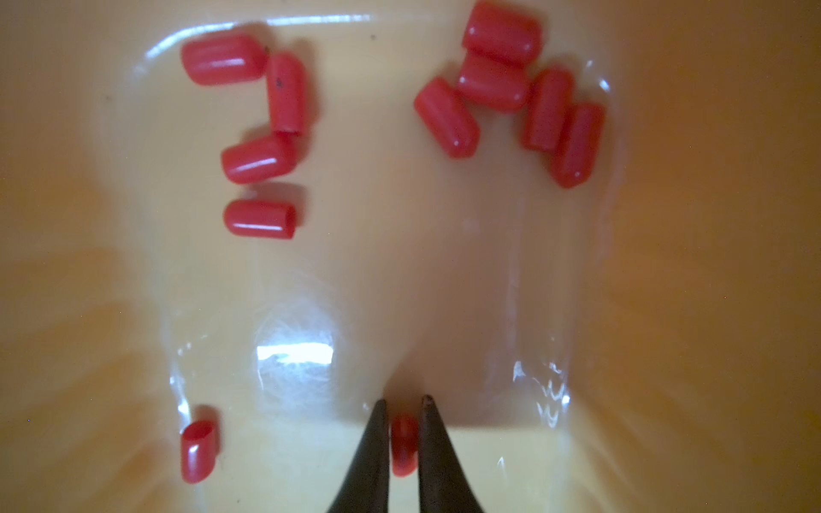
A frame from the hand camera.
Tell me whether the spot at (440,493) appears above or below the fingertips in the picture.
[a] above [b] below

[b]

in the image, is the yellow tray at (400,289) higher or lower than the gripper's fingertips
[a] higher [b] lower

[a]

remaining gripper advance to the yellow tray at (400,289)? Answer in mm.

11mm

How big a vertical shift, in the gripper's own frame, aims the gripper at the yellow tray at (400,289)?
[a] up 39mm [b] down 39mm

[a]

